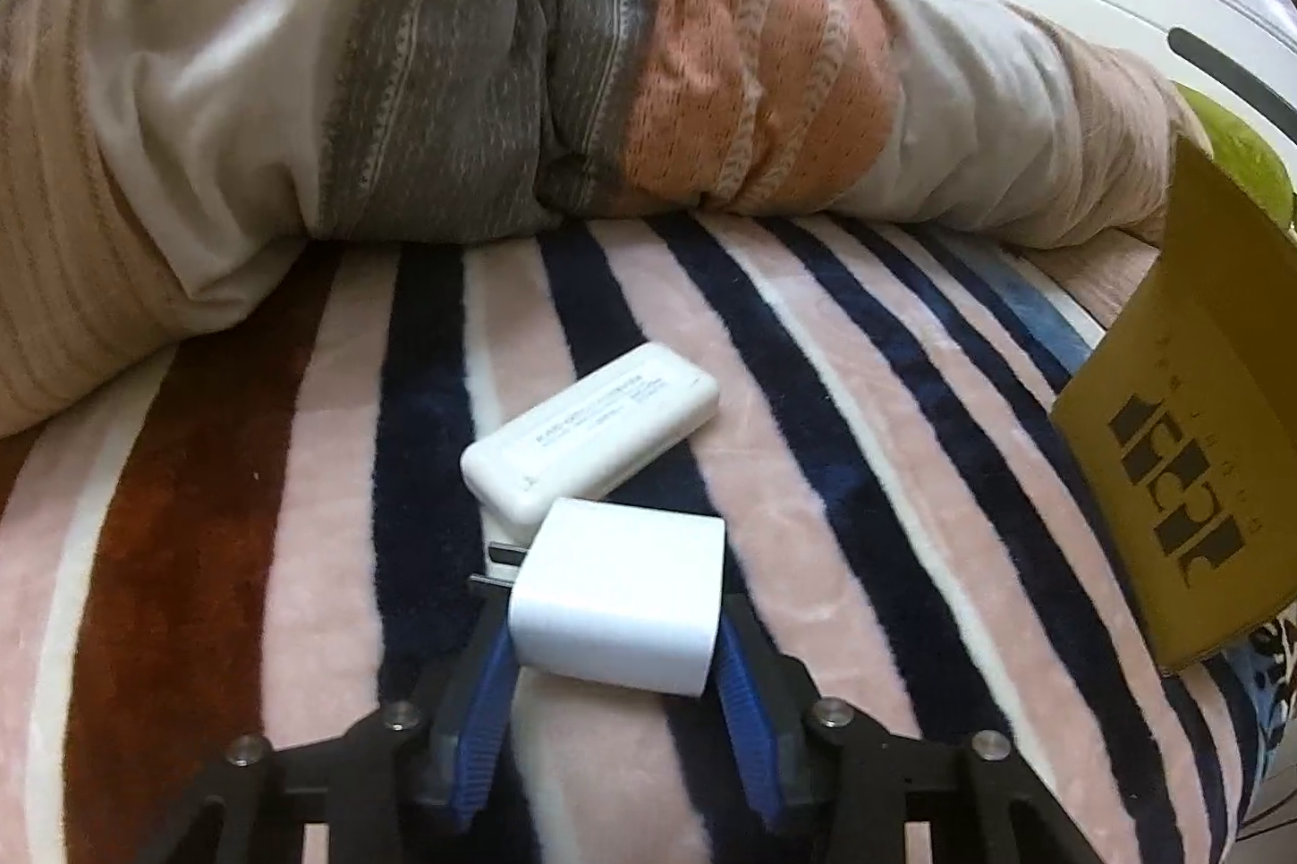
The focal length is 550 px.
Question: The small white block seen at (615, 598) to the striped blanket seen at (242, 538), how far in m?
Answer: They're about 0.116 meters apart.

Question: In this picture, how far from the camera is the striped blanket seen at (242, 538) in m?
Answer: 0.137 meters, roughly.

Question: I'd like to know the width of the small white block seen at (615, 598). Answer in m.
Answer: Close to 0.043 meters.

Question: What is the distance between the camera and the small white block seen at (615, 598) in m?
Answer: Approximately 0.111 meters.

